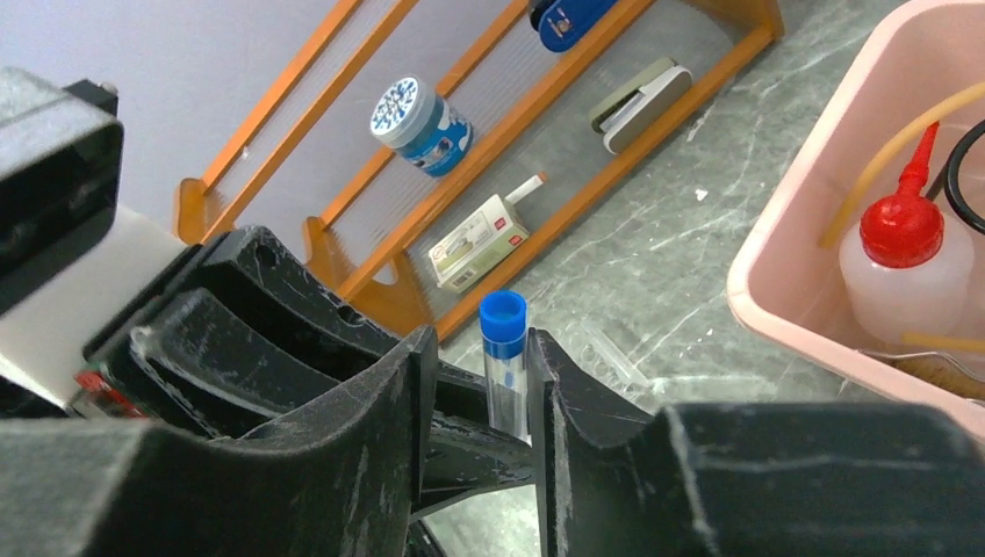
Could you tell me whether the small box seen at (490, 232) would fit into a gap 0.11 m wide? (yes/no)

yes

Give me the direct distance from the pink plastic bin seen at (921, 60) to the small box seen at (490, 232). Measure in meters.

roughly 0.377 m

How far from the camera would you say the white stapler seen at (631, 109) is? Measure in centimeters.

roughly 51.3 cm

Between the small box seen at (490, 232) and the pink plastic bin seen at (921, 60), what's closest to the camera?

the pink plastic bin

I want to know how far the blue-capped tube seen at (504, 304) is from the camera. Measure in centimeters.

roughly 13.8 cm

